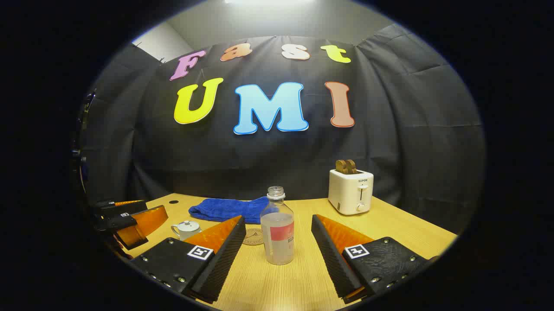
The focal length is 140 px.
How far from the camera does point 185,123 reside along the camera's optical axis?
2.198 ft

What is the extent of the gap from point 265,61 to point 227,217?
0.963 meters

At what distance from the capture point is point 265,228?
19.9 cm

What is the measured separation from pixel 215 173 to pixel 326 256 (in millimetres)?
715

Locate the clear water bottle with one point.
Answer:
(277, 231)

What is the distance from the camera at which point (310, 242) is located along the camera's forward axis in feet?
0.945

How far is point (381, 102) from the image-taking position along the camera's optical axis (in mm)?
580

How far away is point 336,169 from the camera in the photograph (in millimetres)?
547

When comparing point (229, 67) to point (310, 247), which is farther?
point (229, 67)

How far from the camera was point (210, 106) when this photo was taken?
26.37 inches

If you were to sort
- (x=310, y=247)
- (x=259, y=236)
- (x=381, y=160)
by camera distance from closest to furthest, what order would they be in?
(x=310, y=247), (x=259, y=236), (x=381, y=160)

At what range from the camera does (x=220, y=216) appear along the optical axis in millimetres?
434

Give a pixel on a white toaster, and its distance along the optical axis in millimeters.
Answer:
(350, 191), 392 millimeters

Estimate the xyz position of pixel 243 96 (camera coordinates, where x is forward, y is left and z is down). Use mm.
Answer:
(670, 186, -384)

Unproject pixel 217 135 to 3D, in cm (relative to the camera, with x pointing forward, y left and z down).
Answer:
(68.5, 31.7, -14.3)

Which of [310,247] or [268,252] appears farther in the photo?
[310,247]

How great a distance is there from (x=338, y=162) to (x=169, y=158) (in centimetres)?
94.6

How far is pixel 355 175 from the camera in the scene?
403mm

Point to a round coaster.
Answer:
(253, 236)

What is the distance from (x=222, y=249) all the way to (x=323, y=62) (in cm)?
101.0
